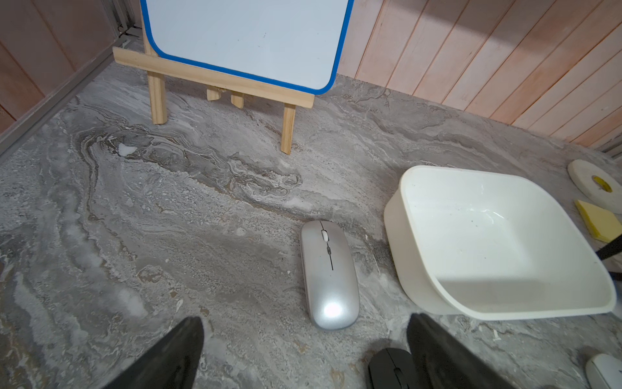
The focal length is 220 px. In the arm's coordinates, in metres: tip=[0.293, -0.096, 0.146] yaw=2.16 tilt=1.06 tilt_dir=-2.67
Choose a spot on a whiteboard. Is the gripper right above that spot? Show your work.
Whiteboard: pixel (275, 42)
Where the gripper would land: (276, 337)
Gap right in the picture: about -0.032 m
Gap up in the picture: about 0.254 m
Picture right, in the arm's axes = (cos(yaw), sin(yaw)) = (cos(2.16), sin(2.16)) = (-0.556, 0.831)
Picture up, in the arm's axes = (-sin(yaw), cos(yaw)) = (-0.831, -0.556)
Move = gap right * picture right + gap up * picture up = -0.032 * (-0.556, 0.831) + 0.254 * (-0.831, -0.556) = (-0.193, -0.168) m
Goal = tip + move = (0.293, -0.096) + (-0.193, -0.168) = (0.100, -0.264) m
Length of the move = sqrt((-0.193)^2 + (-0.168)^2) = 0.256 m
Lined up (within 0.02 m)? 0.256 >= 0.02, so no
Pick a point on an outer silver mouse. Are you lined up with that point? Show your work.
Outer silver mouse: pixel (331, 284)
Where the gripper would land: (276, 337)
Gap right in the picture: about 0.049 m
Gap up in the picture: about 0.042 m
Picture right, in the arm's axes = (cos(yaw), sin(yaw)) = (cos(2.16), sin(2.16)) = (-0.556, 0.831)
Picture up, in the arm's axes = (-sin(yaw), cos(yaw)) = (-0.831, -0.556)
Move = gap right * picture right + gap up * picture up = 0.049 * (-0.556, 0.831) + 0.042 * (-0.831, -0.556) = (-0.062, 0.017) m
Goal = tip + move = (0.293, -0.096) + (-0.062, 0.017) = (0.231, -0.079) m
Length of the move = sqrt((-0.062)^2 + 0.017^2) = 0.064 m
Lined up (within 0.02 m)? 0.064 >= 0.02, so no
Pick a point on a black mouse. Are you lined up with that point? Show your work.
Black mouse: pixel (392, 365)
Where the gripper would land: (276, 337)
Gap right in the picture: about 0.104 m
Gap up in the picture: about -0.020 m
Picture right, in the arm's axes = (cos(yaw), sin(yaw)) = (cos(2.16), sin(2.16)) = (-0.556, 0.831)
Picture up, in the arm's axes = (-sin(yaw), cos(yaw)) = (-0.831, -0.556)
Move = gap right * picture right + gap up * picture up = 0.104 * (-0.556, 0.831) + (-0.020) * (-0.831, -0.556) = (-0.041, 0.098) m
Goal = tip + move = (0.293, -0.096) + (-0.041, 0.098) = (0.252, 0.002) m
Length of the move = sqrt((-0.041)^2 + 0.098^2) = 0.106 m
Lined up (within 0.02 m)? 0.106 >= 0.02, so no
